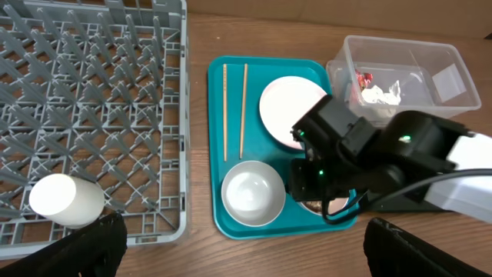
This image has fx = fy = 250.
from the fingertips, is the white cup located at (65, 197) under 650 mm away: yes
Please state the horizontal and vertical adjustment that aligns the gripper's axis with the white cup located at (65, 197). left by 245 mm; down by 146 mm
